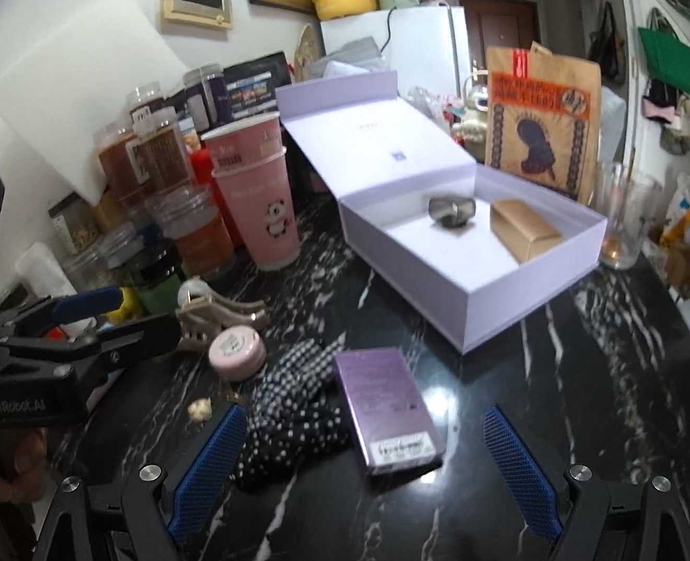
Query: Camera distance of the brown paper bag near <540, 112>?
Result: That's 0.320 m.
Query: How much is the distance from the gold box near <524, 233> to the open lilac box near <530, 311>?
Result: Around 0.086 m.
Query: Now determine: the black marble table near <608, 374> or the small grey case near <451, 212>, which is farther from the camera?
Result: That would be the small grey case.
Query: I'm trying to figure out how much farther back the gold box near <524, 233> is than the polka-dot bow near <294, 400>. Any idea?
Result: My estimate is 0.084 m.
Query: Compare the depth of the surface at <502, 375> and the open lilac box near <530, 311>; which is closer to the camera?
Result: That would be the surface at <502, 375>.
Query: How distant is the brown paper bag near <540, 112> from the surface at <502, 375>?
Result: Around 0.338 m, point to point.
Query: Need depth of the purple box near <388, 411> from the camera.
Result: Somewhere near 0.185 m.
